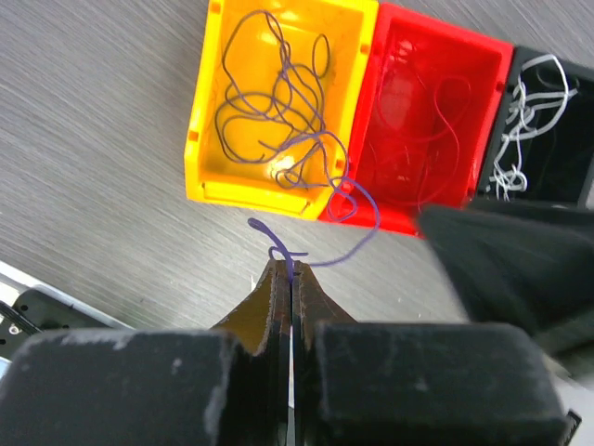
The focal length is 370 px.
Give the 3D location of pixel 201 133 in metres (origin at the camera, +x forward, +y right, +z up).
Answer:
(0.268, -0.071, 0.067)

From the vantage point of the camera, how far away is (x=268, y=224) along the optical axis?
0.369 m

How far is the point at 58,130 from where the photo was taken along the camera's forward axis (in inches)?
12.43

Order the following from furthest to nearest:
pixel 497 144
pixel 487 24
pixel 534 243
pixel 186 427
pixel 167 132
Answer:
1. pixel 487 24
2. pixel 167 132
3. pixel 497 144
4. pixel 534 243
5. pixel 186 427

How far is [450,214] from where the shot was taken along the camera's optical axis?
0.176 metres

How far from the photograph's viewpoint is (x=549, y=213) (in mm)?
203

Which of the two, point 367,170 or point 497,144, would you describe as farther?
point 367,170

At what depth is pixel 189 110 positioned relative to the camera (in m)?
0.331

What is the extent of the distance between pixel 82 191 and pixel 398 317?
35.4cm

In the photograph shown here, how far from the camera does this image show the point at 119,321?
0.363m

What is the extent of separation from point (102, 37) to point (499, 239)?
33.7 centimetres

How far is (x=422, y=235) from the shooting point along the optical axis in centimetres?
18.8

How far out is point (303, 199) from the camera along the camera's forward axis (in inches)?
12.74

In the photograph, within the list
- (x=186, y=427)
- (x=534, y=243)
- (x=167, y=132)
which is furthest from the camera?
(x=167, y=132)

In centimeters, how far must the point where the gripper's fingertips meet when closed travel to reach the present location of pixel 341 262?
24.9

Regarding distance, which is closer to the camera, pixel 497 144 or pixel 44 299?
pixel 497 144

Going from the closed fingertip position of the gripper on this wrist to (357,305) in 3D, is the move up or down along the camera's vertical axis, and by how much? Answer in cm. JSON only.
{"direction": "down", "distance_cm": 7.1}

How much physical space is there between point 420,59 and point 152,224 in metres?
0.294

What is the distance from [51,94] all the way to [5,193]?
0.098 meters

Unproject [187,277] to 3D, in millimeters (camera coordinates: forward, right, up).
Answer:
(366, -110, -52)

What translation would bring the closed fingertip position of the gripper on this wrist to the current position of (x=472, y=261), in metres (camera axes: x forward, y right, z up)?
(0.021, 0.086, 0.001)

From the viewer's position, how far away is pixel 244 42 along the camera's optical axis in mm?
323

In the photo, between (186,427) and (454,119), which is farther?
(454,119)

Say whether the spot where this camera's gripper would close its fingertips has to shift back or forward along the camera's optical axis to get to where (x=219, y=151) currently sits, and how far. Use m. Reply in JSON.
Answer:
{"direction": "forward", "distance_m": 0.190}

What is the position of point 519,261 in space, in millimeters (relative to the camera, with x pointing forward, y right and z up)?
(155, 95, -16)

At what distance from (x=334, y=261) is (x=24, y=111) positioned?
316mm

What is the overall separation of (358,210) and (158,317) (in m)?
0.228
